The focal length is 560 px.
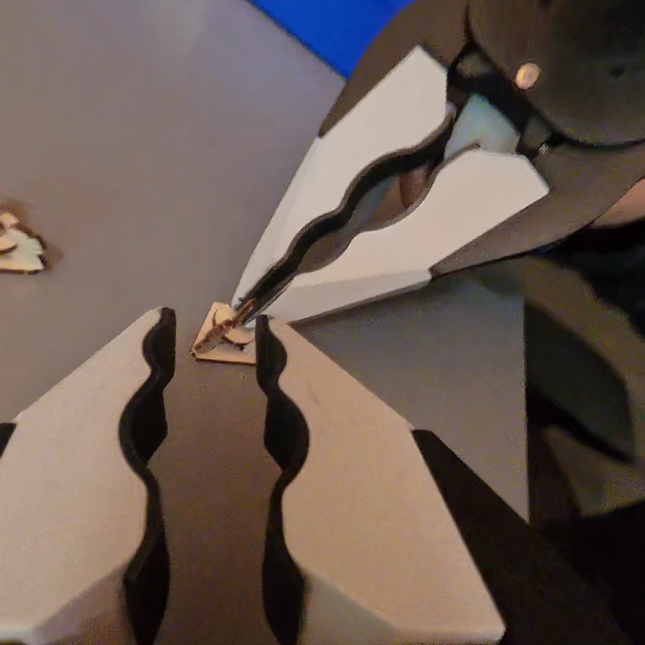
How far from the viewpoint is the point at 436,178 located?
0.188 metres

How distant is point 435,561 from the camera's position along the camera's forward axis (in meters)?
0.073

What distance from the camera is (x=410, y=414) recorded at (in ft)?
0.843

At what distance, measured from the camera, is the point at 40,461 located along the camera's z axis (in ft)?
0.257

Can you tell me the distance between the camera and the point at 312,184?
0.193m

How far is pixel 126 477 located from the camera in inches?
3.06

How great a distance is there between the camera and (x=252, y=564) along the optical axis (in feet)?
0.563

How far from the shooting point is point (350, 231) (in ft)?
0.924
